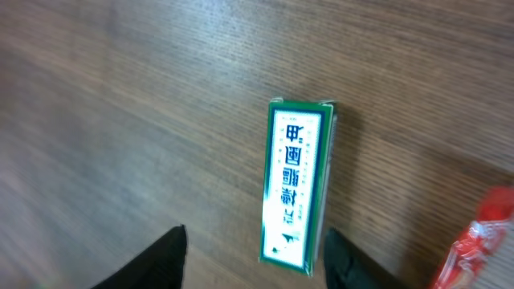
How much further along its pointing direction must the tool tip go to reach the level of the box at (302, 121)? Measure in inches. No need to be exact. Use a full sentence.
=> Looking down the gripper's axis, the fingertips are behind the box at (302, 121) by 2 inches.
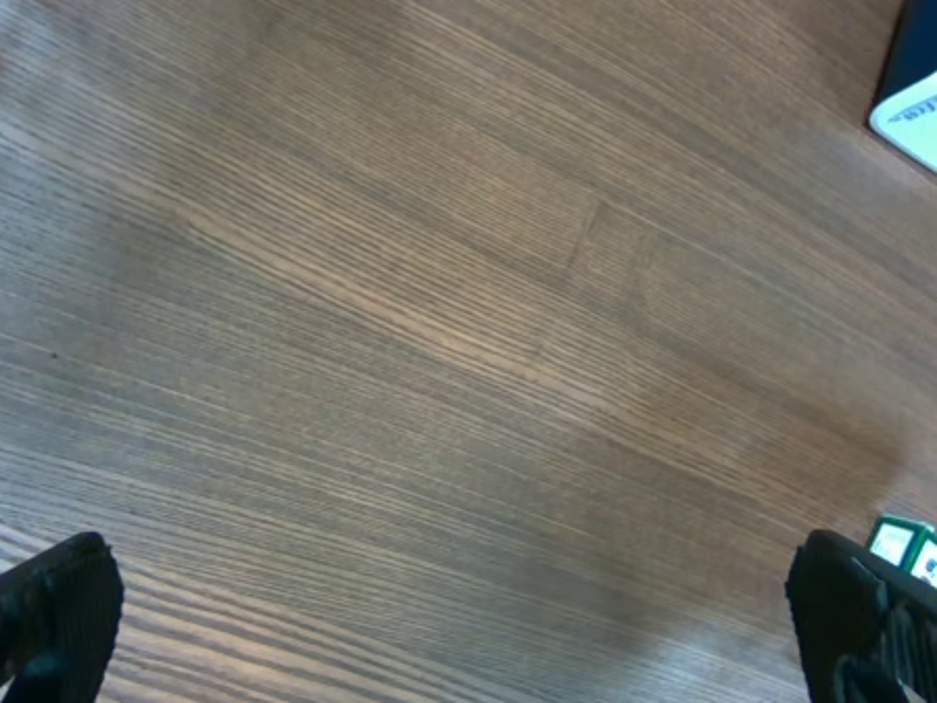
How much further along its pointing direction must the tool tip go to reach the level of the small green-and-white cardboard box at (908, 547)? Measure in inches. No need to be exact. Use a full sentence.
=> Looking down the gripper's axis, the fingertips are behind the small green-and-white cardboard box at (908, 547) by 8 inches.
